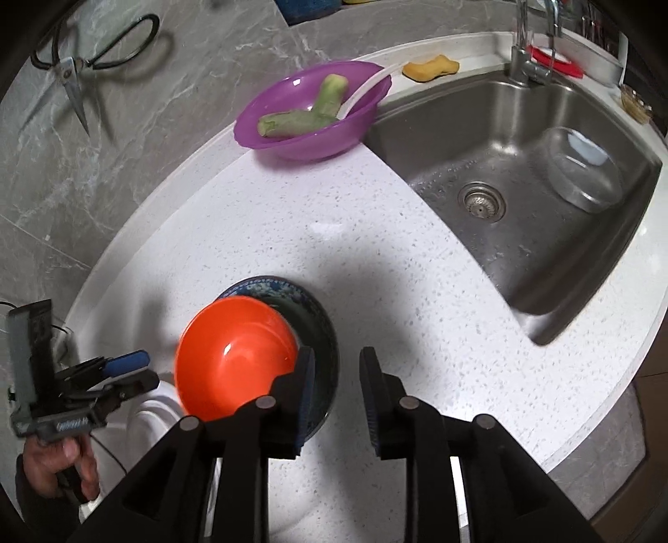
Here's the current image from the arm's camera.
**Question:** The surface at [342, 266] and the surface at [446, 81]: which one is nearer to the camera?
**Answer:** surface at [342, 266]

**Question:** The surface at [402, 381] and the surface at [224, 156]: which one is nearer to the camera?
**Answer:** surface at [402, 381]

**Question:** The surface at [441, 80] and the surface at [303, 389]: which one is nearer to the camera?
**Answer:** surface at [303, 389]

